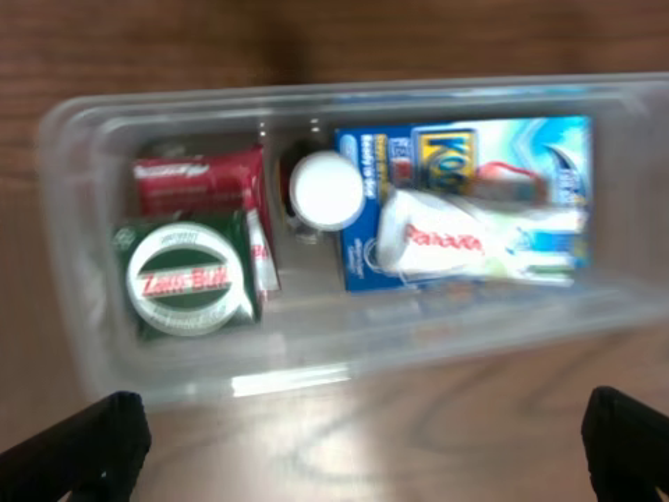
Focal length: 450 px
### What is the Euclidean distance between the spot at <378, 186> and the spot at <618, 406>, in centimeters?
20.9 centimetres

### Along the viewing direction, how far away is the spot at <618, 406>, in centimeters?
7.4 centimetres

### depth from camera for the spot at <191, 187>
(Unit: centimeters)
24.5 centimetres

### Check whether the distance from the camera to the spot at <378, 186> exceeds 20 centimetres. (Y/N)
Y

